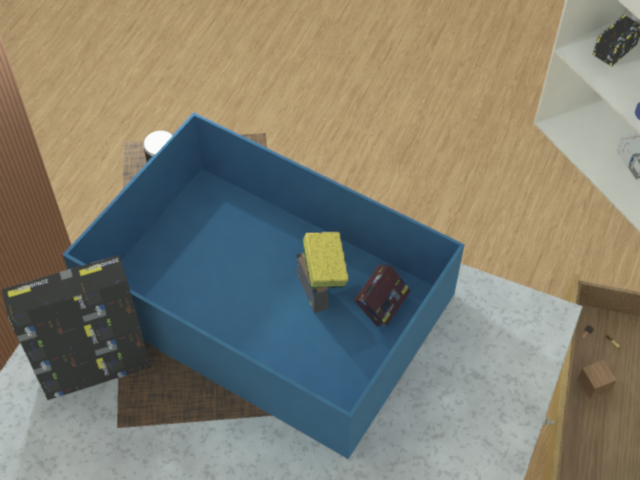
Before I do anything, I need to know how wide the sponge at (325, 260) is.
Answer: Roughly 0.07m
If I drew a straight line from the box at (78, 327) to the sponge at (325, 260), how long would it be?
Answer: Roughly 0.47m
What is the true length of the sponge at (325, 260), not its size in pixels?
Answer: Roughly 0.11m
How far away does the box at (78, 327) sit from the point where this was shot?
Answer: Roughly 1.74m
